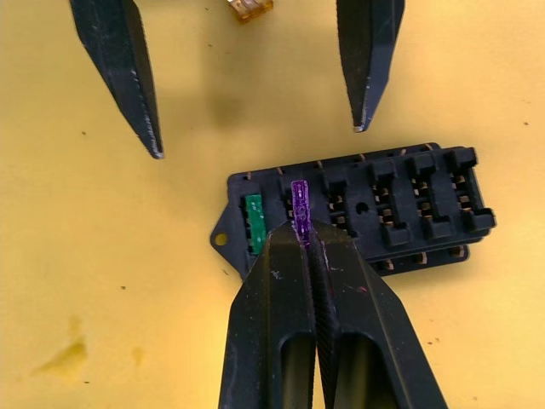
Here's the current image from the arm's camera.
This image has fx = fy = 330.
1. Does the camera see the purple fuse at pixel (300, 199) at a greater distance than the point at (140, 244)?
No.
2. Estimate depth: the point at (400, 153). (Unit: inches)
5.4 inches.
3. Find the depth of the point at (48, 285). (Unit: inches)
5.2 inches.
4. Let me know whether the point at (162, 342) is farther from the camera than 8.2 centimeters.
Yes.
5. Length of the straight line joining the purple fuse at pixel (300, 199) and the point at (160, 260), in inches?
2.8 inches.
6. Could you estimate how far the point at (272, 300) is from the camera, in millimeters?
63 millimeters.
